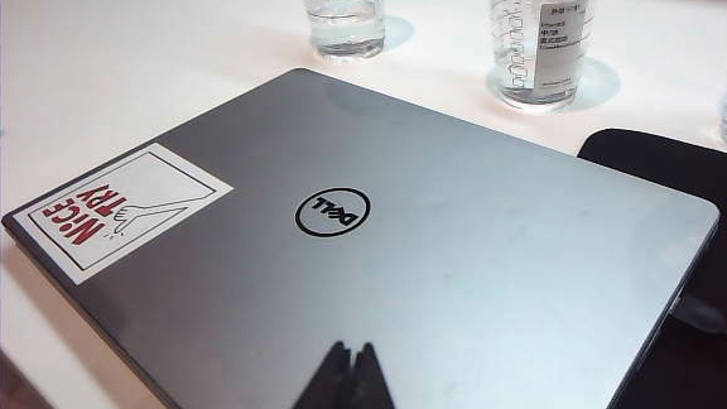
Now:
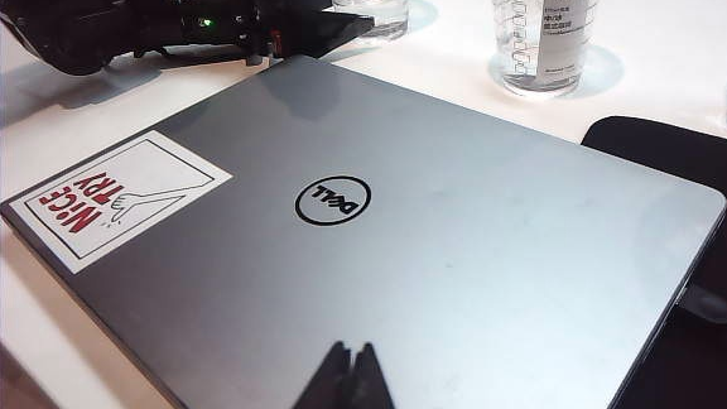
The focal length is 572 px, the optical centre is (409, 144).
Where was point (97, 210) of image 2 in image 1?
[100, 221]
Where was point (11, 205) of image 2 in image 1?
[15, 217]
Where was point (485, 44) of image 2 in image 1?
[483, 58]
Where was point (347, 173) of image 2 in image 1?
[346, 185]
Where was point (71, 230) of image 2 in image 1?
[74, 242]
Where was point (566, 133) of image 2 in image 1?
[563, 145]
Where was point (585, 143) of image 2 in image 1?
[581, 155]
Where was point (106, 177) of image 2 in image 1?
[109, 189]
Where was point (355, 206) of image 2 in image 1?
[354, 217]
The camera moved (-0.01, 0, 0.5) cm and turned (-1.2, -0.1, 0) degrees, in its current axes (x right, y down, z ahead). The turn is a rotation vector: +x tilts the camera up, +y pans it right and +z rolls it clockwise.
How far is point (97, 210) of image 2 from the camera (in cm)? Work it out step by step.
In image 1: (100, 221)
Lens distortion: small
Corrected for the turn = (100, 221) rotated by (1.2, 0.1, 0) degrees = (102, 209)
Disparity in x = 102 - 97 = 5 px, too small to triangulate
Depth ≈ 31.0 cm
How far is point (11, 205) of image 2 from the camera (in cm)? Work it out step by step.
In image 1: (15, 217)
Lens distortion: small
Corrected for the turn = (15, 217) rotated by (1.2, 0.1, 0) degrees = (17, 205)
Disparity in x = 17 - 11 = 6 px, too small to triangulate
Depth ≈ 32.1 cm
